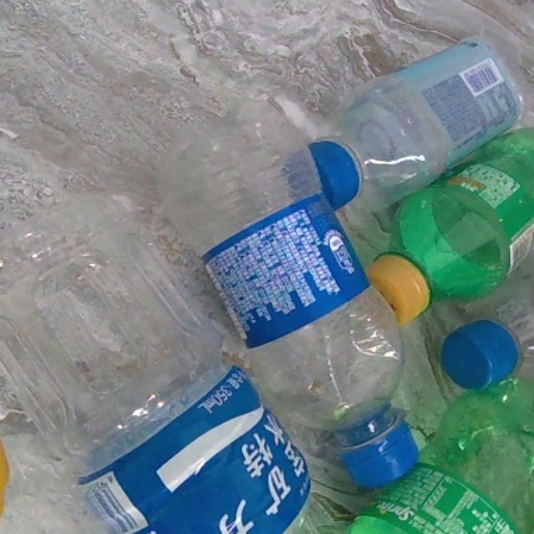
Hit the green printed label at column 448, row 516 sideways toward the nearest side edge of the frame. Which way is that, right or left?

Right

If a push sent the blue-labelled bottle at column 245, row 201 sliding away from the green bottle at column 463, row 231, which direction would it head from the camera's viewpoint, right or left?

Left

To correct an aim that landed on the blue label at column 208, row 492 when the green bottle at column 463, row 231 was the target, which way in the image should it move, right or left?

Right

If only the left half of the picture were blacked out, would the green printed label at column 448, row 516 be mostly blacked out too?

No

